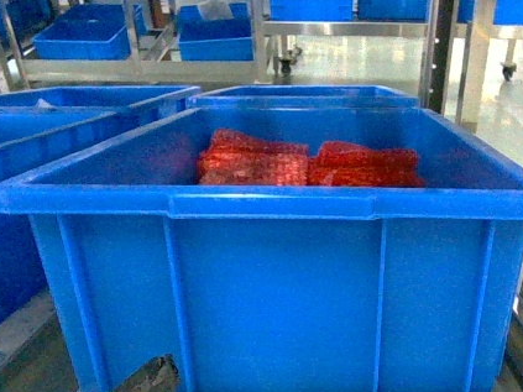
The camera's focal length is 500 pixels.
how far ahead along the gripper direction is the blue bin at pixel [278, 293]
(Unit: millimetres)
195 mm
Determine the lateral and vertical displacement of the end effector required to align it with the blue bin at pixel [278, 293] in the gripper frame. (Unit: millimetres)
44 mm to the left / 115 mm down
